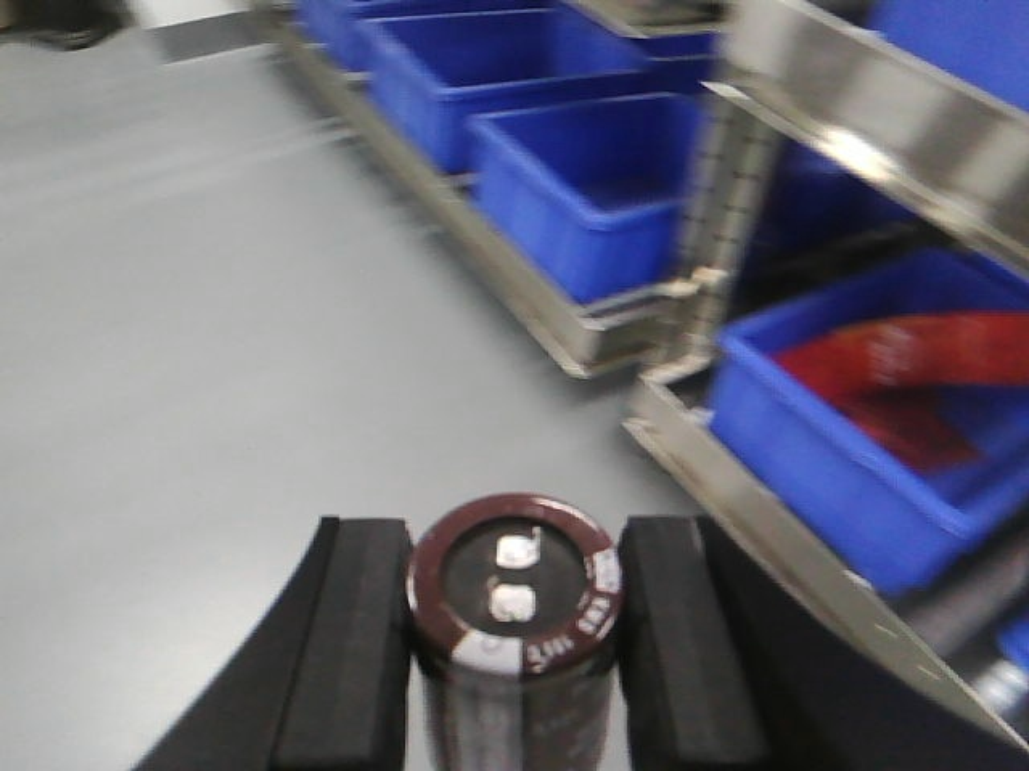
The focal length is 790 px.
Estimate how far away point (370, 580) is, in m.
0.112
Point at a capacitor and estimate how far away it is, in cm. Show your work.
Pixel: (515, 604)
Edges: (417, 632), (611, 632)
Apparent span = 611 - 417 = 194 px
Actual span ≈ 2.7 cm
Depth = focal length × actual span / apparent span = 790 × 2.7 / 194 = 11.0 cm
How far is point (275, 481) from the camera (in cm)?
139.5
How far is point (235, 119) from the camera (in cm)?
219.8
